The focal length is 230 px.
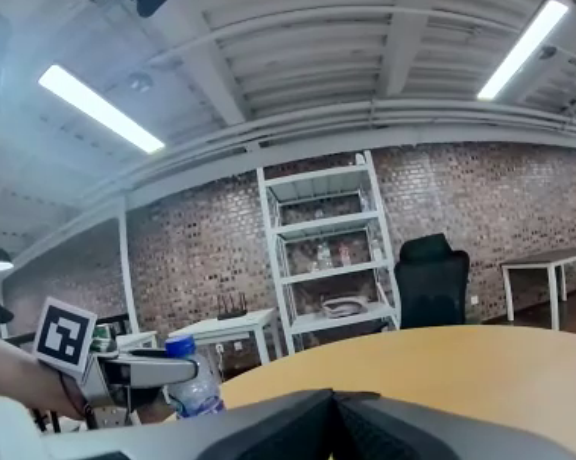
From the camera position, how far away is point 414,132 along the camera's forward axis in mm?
2511

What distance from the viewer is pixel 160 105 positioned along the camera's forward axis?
230.3cm

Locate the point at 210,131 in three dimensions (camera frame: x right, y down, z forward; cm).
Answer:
(-97.6, -123.4, 285.6)

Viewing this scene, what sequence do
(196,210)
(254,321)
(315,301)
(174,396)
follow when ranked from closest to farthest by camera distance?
(174,396) < (254,321) < (315,301) < (196,210)

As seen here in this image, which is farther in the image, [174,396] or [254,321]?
[254,321]

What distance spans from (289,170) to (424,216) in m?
1.665

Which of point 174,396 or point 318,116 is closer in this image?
point 174,396

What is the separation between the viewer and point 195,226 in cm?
278.8

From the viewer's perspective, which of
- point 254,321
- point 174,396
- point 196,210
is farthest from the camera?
point 196,210

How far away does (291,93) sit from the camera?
8.055 ft

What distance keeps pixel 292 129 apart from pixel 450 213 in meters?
2.030

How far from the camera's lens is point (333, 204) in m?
2.477

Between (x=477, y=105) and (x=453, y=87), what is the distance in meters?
0.474

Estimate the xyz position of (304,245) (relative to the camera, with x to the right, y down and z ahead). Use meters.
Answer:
(0.172, 0.156, 2.421)

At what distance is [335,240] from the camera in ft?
7.839

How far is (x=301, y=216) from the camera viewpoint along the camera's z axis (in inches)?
98.95

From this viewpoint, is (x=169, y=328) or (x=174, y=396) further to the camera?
(x=169, y=328)

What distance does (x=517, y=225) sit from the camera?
6.992 ft

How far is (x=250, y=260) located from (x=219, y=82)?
175.3 cm

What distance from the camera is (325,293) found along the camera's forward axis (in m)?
2.319

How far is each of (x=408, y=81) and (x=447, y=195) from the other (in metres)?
1.421

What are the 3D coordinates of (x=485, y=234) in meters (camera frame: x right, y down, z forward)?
(2.368, -0.034, 2.195)

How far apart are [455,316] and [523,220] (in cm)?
247.7
